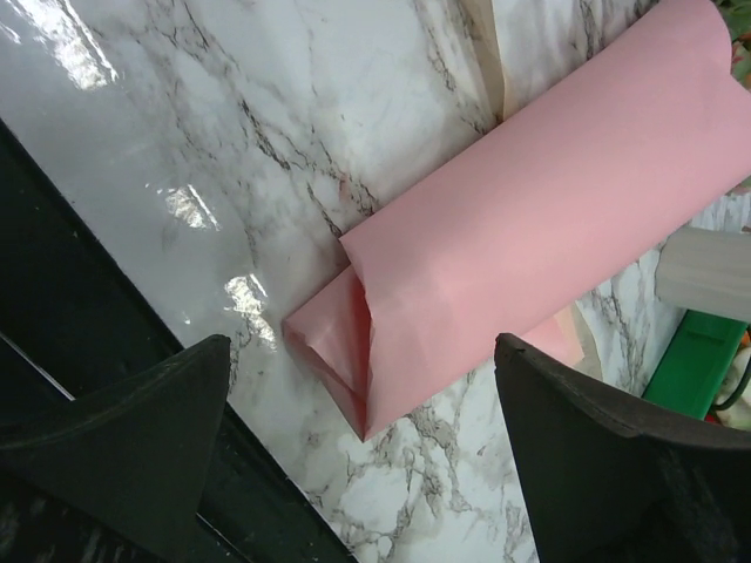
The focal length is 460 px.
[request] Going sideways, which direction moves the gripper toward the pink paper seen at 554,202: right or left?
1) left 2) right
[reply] 2) right
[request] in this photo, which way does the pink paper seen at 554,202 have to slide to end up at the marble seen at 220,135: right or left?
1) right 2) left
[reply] 2) left
